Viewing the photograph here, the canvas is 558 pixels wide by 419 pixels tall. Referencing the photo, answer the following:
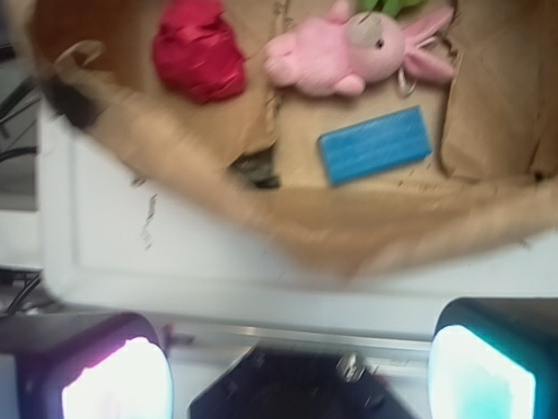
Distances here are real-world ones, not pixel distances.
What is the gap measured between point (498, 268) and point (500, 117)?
9.5cm

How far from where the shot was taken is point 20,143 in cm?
26.5

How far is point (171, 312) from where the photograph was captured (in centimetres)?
25.2

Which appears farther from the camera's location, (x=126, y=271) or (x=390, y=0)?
(x=126, y=271)

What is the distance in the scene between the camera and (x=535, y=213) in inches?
3.98

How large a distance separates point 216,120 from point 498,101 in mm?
176

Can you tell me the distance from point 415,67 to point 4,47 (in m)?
0.305

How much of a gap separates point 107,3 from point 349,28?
0.142 meters

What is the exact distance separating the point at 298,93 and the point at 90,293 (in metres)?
0.204

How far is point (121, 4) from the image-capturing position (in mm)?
216

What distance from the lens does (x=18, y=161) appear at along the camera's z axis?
10.47 inches

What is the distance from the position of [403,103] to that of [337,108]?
41 millimetres

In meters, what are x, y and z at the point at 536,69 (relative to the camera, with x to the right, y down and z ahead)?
(0.160, -0.087, 0.209)

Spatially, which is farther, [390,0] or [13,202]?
[13,202]

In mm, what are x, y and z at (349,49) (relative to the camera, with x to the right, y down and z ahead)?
(38, -86, 192)

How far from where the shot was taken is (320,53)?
196mm

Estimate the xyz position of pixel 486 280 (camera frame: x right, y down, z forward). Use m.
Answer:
(0.134, 0.046, 0.225)

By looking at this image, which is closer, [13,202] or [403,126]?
[403,126]

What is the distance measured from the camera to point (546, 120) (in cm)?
20.8

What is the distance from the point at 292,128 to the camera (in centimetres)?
23.1

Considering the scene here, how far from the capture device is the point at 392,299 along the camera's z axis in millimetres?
233
